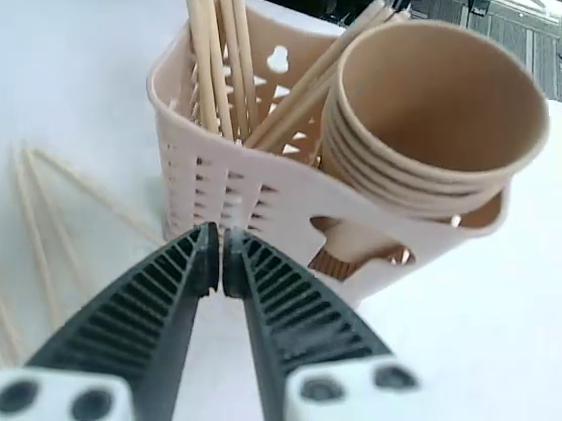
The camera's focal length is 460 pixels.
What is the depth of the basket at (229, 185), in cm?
20.5
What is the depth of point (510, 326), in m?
0.314
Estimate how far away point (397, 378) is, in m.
0.077
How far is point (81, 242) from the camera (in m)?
0.315
